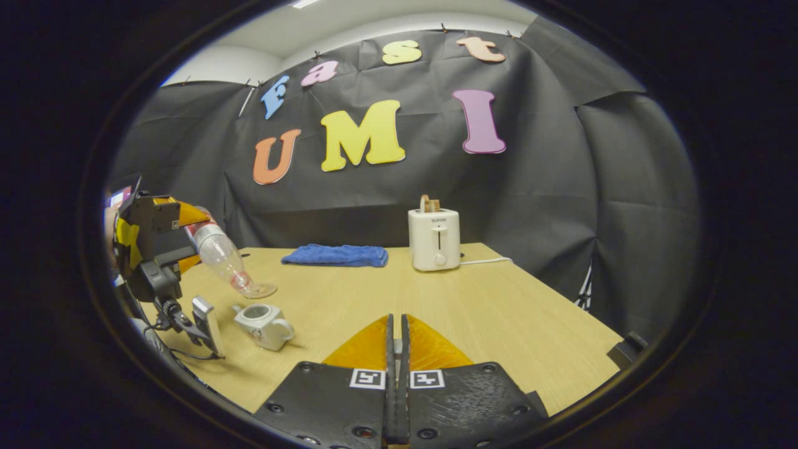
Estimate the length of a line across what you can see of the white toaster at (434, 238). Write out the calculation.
Actual span ≈ 12.8 cm
Edge pixels: (410, 240), (459, 238)
Span in the image = sqrt((459 - 410)^2 + (240 - 238)^2) = 49 px
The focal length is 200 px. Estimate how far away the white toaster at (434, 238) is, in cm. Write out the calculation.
Depth = focal length * actual span / span in the image = 200 * 12.8 / 49 = 52.2 cm
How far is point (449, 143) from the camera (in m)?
0.618
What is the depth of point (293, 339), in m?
0.217
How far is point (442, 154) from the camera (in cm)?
63.4
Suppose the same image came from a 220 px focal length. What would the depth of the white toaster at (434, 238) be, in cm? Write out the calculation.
Depth = focal length * actual span / span in the image = 220 * 12.8 / 49 = 57.5 cm
